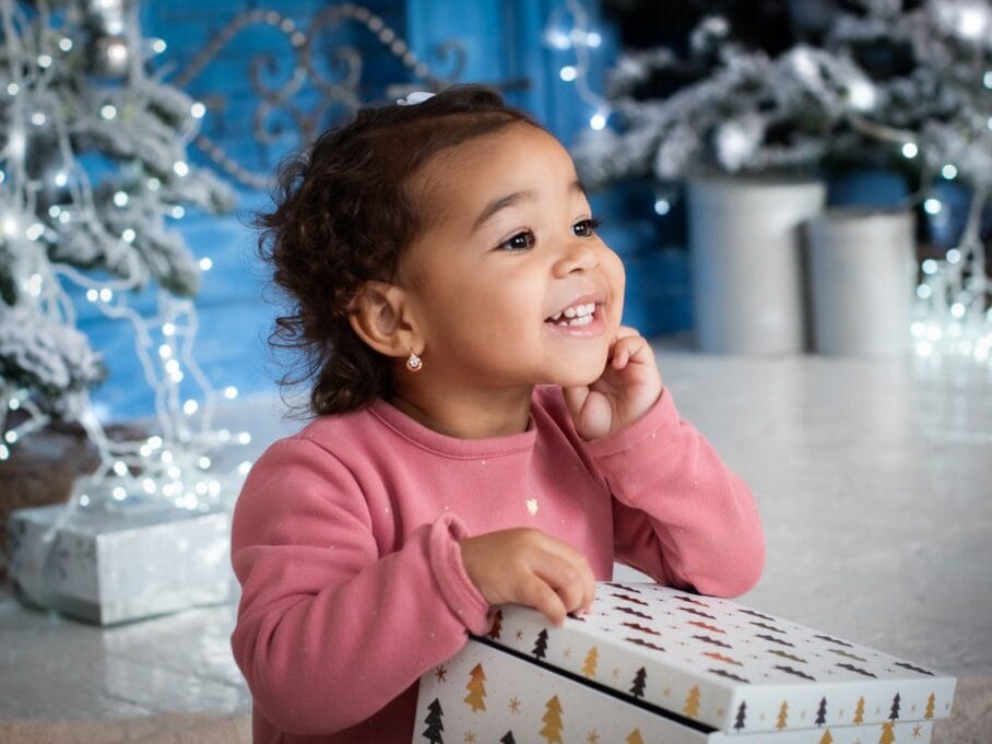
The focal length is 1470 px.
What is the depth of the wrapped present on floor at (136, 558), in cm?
183.5
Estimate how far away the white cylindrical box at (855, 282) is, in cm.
344.5
